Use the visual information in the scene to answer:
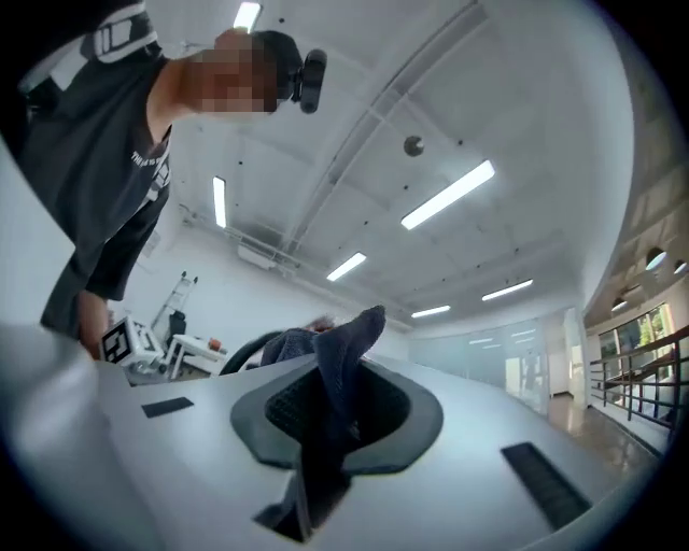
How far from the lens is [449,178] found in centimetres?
218.8

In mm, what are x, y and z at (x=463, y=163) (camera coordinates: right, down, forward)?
(1909, -1740, 1902)

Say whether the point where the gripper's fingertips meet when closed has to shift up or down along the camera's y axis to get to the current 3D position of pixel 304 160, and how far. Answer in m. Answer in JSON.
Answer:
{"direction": "up", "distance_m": 1.834}

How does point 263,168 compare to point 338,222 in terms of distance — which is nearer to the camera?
point 263,168

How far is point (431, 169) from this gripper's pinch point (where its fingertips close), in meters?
3.03

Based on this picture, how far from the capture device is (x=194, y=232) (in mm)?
3582

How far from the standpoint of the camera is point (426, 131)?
5.458ft

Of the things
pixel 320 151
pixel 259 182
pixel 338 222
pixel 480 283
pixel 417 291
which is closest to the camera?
pixel 320 151

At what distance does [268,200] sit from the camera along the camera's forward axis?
2.94 metres

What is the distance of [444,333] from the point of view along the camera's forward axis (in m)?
4.83

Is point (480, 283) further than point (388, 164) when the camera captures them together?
Yes

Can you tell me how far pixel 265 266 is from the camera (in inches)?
155.49

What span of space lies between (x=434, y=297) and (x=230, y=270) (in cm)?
667.2

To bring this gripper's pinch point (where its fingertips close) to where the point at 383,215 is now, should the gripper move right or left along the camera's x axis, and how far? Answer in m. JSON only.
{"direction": "right", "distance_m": 0.867}

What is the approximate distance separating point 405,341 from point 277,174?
6419 millimetres

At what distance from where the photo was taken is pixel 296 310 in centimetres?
435.7

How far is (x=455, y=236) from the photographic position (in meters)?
3.27

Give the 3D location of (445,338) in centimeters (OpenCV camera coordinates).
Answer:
(346.9, 216.5, 471.3)

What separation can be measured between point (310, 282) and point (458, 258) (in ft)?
13.62

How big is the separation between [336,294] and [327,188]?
2.97 m

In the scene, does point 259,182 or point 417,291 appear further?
point 417,291

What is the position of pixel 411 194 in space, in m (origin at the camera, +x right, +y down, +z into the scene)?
(1.258, -1.430, 2.617)

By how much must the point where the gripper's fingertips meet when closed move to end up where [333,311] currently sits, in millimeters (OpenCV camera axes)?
(-246, 1087, 4737)

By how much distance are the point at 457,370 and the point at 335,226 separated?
17.695 ft

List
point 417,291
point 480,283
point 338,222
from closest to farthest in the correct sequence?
point 338,222 → point 480,283 → point 417,291

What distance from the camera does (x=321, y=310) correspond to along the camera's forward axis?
4.69m

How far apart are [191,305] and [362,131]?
4.93 m
